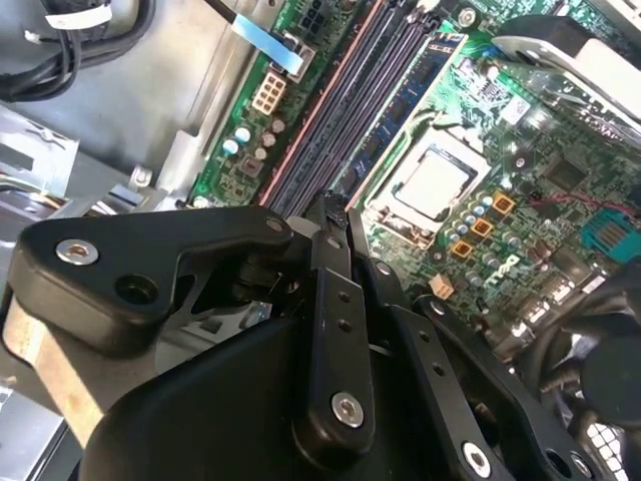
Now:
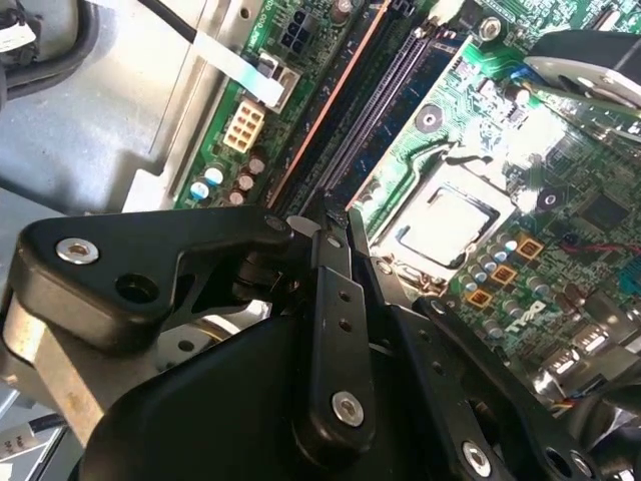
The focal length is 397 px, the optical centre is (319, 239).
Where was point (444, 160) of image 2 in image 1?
[431, 126]
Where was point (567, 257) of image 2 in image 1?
[536, 214]
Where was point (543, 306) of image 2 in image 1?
[517, 259]
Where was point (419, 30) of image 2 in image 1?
[410, 16]
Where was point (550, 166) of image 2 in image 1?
[519, 134]
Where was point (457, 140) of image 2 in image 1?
[441, 109]
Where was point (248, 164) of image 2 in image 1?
[272, 125]
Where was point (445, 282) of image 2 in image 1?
[432, 234]
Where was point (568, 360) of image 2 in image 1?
[539, 309]
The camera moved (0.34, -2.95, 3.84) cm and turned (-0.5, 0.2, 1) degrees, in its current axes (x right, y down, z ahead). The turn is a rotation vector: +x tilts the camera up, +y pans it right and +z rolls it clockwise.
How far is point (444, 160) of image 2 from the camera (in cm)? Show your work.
Same point in image 1: (431, 126)
Lens distortion: small
With the camera's turn undone = (431, 126) rotated by (0.5, -0.2, -1) degrees = (428, 120)
Parallax in y = 120 - 160 = -40 px
Pixels from centre = 120 - 239 = -119 px
Depth = (focal length * move down - pixels from centre * move ahead) / parallax = (397 * (-2.95) - (-119) * 3.84) / (-40) = (-1171.15 - (-456.96)) / (-40) = -714.19 / (-40) = 17.9 cm
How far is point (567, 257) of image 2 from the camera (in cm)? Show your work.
Same point in image 1: (536, 214)
Lens distortion: small
With the camera's turn undone = (536, 214) rotated by (0.5, -0.2, -1) degrees = (534, 207)
Parallax in y = 207 - 257 = -50 px
Pixels from centre = 207 - 239 = -32 px
Depth = (focal length * move down - pixels from centre * move ahead) / parallax = (397 * (-2.95) - (-32) * 3.84) / (-50) = (-1171.15 - (-122.88)) / (-50) = -1048.27 / (-50) = 21.0 cm
